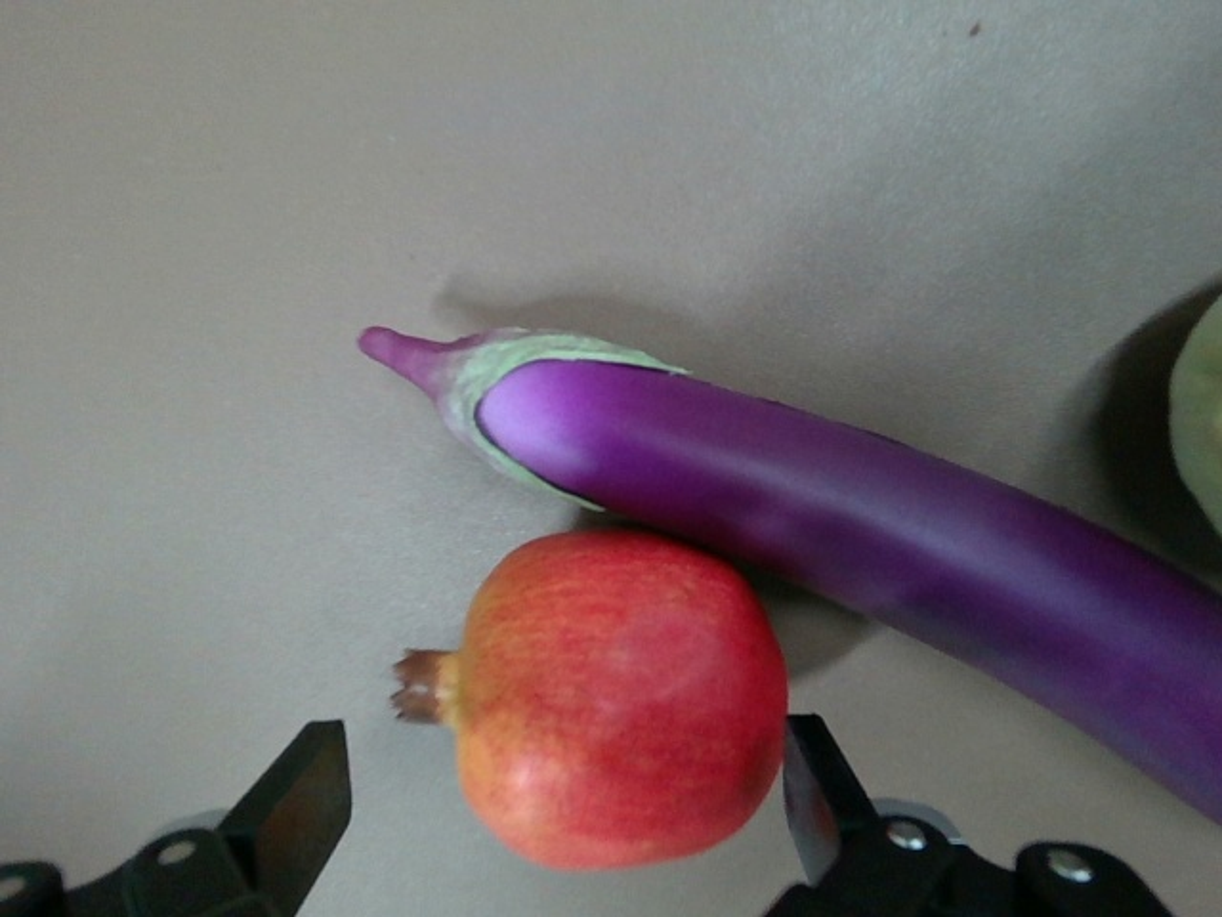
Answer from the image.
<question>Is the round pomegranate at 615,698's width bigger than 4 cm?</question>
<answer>yes</answer>
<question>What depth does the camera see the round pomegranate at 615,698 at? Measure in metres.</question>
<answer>approximately 0.136 m</answer>
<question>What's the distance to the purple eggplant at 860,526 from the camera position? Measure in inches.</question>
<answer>approximately 5.7 in</answer>
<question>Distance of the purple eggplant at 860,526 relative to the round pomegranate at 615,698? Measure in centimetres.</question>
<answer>approximately 5.8 cm</answer>
